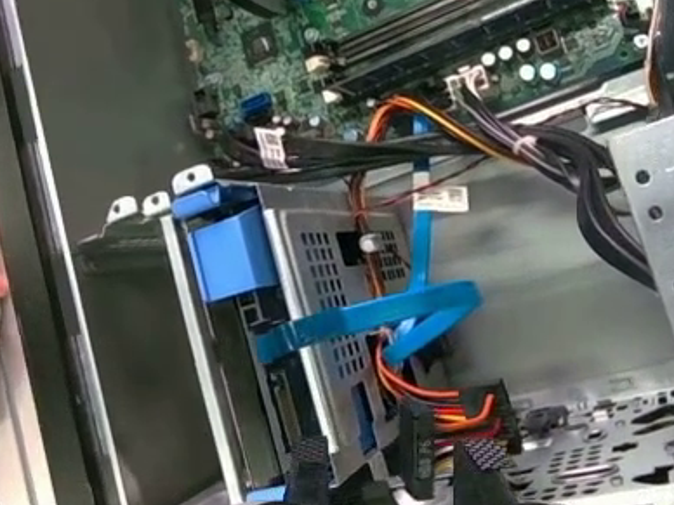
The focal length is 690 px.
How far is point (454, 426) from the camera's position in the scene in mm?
223

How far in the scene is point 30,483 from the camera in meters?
0.517

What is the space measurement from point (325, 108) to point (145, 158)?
0.337 feet

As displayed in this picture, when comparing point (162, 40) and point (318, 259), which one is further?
point (162, 40)

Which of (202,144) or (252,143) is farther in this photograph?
(202,144)

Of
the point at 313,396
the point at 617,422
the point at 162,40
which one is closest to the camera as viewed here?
the point at 313,396

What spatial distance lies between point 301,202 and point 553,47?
0.485 feet

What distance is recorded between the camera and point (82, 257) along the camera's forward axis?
286 millimetres

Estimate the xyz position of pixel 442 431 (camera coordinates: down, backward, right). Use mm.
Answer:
(57, -224, 34)

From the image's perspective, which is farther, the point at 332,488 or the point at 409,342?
the point at 409,342

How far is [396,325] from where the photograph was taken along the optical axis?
30.9 cm

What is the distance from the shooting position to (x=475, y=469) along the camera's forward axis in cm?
14.4

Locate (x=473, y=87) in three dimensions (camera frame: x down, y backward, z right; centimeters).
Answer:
(-7.7, -31.4, 6.3)

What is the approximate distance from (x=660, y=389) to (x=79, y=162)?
0.284 metres

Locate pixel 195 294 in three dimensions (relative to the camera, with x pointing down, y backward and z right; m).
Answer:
(0.015, -0.256, -0.052)

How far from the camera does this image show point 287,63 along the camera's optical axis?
0.392 meters

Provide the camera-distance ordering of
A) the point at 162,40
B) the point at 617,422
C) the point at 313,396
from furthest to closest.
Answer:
the point at 162,40
the point at 617,422
the point at 313,396

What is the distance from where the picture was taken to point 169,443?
1.005 ft

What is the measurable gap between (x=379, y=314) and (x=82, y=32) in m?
0.223

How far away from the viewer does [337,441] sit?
245 millimetres

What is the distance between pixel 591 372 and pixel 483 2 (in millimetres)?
194

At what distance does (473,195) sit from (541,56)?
3.17 inches

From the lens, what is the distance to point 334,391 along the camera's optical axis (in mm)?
255
